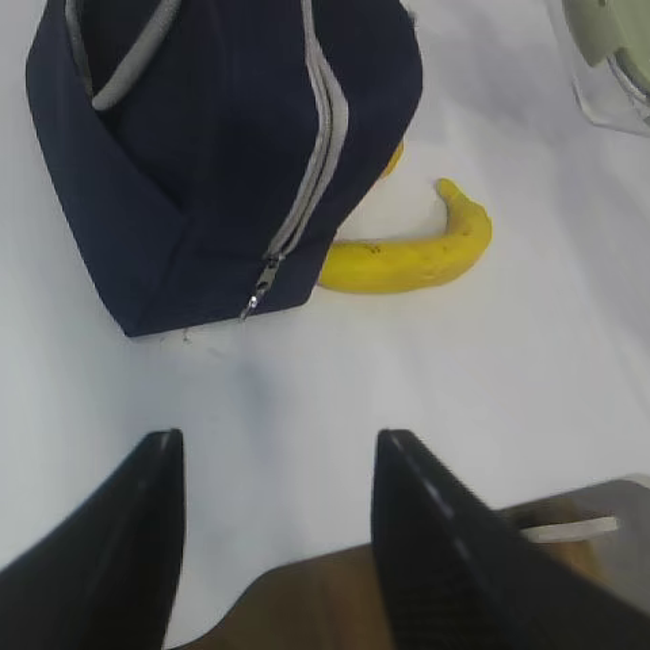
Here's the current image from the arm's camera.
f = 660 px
(1) From which side should air be blown at the bag near (215, 132) to move it toward the photo's middle, right or left?
a) left b) right
Solution: a)
(2) Where should a text box go to avoid covering the bag near (215, 132), left or right?
a) right b) left
Solution: a)
(3) To close up the packing gap between the gripper and the banana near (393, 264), which direction should the banana be pushed, as seen from the camera, left or right?
a) left b) right
Solution: a)
